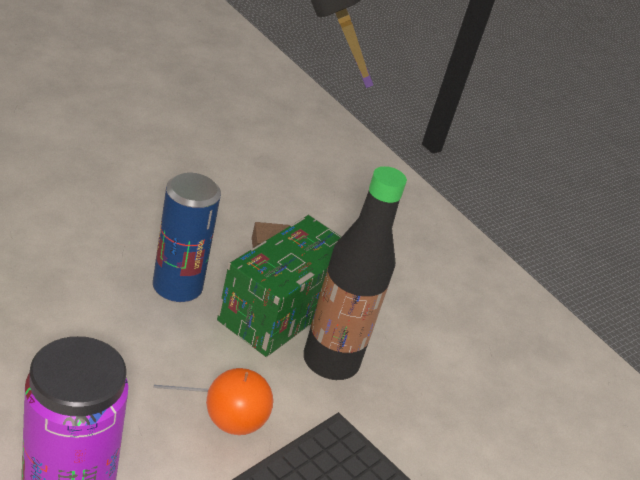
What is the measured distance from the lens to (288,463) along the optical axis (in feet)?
2.787

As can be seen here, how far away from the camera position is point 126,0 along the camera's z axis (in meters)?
1.481

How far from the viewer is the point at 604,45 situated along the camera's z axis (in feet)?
11.419

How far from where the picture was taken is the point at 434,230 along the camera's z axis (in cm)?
119.1

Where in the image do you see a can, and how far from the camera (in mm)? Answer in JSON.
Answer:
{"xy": [185, 236], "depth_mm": 935}

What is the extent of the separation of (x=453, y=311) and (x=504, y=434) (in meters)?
0.173

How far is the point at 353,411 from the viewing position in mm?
933

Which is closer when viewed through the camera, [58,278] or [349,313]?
[349,313]

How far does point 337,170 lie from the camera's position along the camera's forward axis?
124.6 cm

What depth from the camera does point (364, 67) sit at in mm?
1125

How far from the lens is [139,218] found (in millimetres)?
1087

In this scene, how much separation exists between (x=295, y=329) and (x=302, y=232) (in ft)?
0.330

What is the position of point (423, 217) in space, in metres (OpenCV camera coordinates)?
(0.130, -0.028, 1.207)

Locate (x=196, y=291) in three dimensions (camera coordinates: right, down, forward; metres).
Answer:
(-0.127, 0.053, 0.992)

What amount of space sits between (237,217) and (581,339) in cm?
41.8

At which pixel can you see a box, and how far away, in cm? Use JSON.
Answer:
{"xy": [277, 285], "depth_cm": 92.8}

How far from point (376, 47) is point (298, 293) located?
2.251 metres

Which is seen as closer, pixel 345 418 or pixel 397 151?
pixel 345 418

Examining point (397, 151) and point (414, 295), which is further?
point (397, 151)
